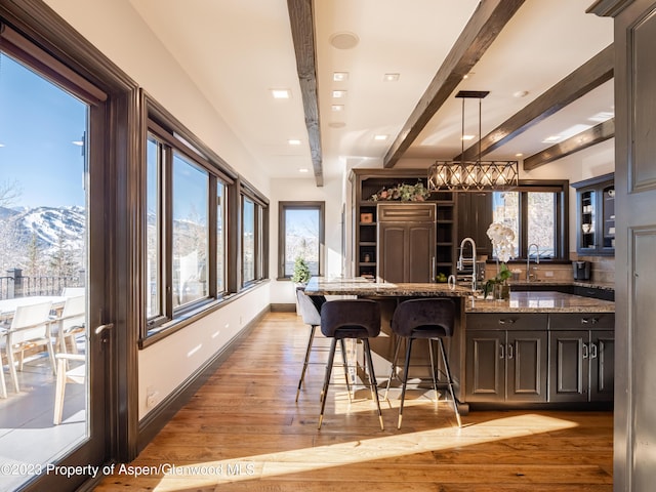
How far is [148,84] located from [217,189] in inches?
83.0

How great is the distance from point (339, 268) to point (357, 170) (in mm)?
2720

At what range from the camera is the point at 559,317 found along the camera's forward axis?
2.99 metres

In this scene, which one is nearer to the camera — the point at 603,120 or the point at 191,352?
the point at 191,352

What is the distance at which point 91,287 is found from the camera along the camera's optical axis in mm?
2164

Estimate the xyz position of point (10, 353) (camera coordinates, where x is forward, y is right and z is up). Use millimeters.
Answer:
(1613, -1393, -470)

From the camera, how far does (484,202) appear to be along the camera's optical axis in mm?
5945

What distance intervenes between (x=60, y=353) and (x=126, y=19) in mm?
1967

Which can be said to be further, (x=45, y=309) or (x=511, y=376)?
(x=511, y=376)

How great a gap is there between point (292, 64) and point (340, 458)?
2967mm

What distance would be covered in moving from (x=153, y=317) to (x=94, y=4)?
210cm

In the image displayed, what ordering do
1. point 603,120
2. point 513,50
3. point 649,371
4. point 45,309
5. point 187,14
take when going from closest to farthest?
point 649,371 < point 45,309 < point 187,14 < point 513,50 < point 603,120

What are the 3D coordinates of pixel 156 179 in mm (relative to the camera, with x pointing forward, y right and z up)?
(3018, -1411, 543)

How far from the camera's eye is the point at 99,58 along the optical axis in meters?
1.95

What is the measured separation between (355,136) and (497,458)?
396cm

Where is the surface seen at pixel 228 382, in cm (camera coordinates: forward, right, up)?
(366, -100, -136)

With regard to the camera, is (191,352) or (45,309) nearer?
(45,309)

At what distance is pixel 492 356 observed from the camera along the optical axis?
299 cm

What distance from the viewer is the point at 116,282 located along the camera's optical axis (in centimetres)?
225

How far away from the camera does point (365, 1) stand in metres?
2.28

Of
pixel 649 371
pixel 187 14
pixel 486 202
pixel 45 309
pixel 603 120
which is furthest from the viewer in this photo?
pixel 486 202

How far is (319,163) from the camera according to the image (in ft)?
19.4

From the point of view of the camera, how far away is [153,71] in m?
2.57
